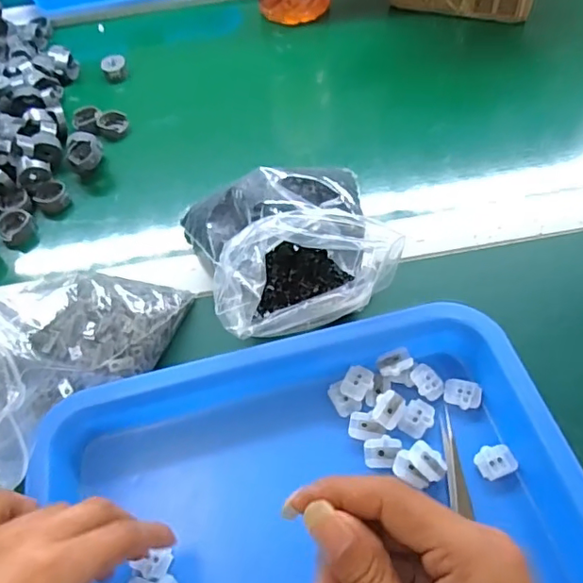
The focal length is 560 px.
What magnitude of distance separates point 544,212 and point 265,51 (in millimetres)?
414

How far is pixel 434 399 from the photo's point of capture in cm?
33.8

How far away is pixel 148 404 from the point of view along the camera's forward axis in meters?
0.350

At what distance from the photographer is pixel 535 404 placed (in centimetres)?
31.2

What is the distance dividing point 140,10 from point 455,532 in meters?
0.680

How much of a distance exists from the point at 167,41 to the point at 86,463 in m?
0.549

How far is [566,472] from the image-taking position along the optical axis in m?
0.290

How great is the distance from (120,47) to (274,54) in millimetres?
186

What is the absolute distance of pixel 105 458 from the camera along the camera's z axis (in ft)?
1.088

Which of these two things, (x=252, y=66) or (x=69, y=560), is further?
(x=252, y=66)

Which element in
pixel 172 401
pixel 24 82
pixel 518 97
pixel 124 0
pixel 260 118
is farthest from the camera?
pixel 518 97

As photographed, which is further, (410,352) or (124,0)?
(124,0)

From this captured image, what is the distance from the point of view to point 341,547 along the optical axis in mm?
197

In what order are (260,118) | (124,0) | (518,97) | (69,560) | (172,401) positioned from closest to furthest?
(69,560) < (172,401) < (124,0) < (260,118) < (518,97)

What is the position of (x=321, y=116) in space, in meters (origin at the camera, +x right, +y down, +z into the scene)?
(0.041, -0.239, 0.762)

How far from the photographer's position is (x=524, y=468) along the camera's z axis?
0.308 metres

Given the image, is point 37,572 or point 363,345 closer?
point 37,572

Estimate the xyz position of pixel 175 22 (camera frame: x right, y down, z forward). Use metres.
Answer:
(-0.143, -0.332, 0.687)

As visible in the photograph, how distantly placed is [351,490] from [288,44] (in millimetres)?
594

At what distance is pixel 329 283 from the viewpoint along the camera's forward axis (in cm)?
39.5

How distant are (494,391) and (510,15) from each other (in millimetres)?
453

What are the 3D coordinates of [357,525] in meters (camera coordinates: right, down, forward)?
(0.024, 0.084, 0.200)

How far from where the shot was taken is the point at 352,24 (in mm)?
663
